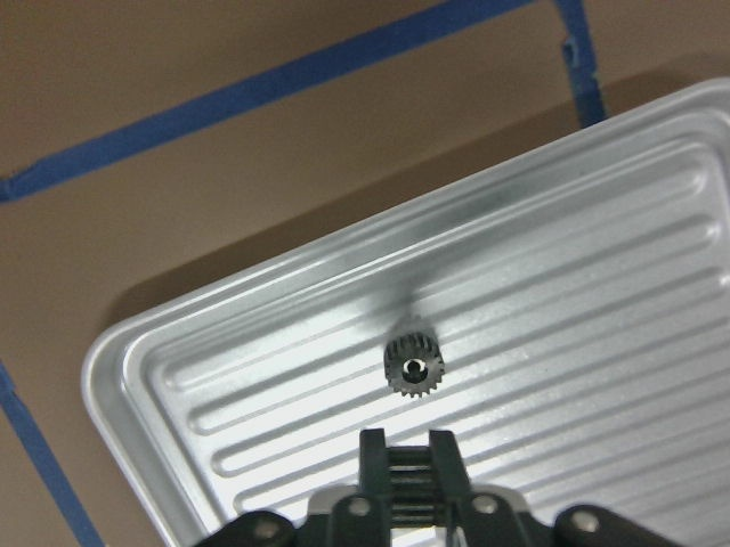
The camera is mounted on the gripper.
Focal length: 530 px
Question: distance camera the surface at x=31, y=70
A rough figure will do.
Answer: About 18 cm from the camera.

Question: From the camera, how far is the surface at x=679, y=285? A rough figure will do.
Answer: Depth: 19 cm.

Question: Tell me how far into the scene the surface at x=514, y=423 sits, measured from the camera. A rough figure will do.
Answer: The depth is 20 cm.

Question: From where this photo was taken, how far away is the surface at x=374, y=245? A rough figure will do.
Answer: That's 19 cm.

